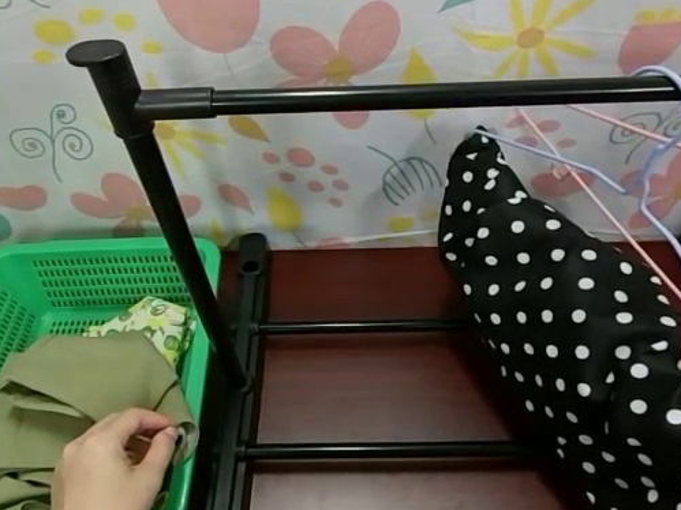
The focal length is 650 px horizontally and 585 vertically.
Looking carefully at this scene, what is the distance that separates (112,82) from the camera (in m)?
0.351

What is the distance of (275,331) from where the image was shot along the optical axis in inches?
29.88

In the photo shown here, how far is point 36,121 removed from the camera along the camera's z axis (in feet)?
2.219

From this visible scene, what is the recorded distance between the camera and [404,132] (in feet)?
2.228

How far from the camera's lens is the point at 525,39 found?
579mm

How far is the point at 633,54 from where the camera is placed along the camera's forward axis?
577 millimetres

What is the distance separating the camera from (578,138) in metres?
0.683

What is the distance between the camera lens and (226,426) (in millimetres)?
638

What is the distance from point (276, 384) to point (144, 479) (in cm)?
26.8

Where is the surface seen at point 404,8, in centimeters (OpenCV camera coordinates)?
(5.5, -23.9, 55.8)

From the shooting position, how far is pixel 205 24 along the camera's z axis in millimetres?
554

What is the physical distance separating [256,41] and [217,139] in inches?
5.39

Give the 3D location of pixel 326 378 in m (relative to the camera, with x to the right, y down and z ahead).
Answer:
(-0.016, 0.152, 0.727)

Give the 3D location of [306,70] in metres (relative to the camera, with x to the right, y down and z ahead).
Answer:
(-0.031, -0.192, 0.599)
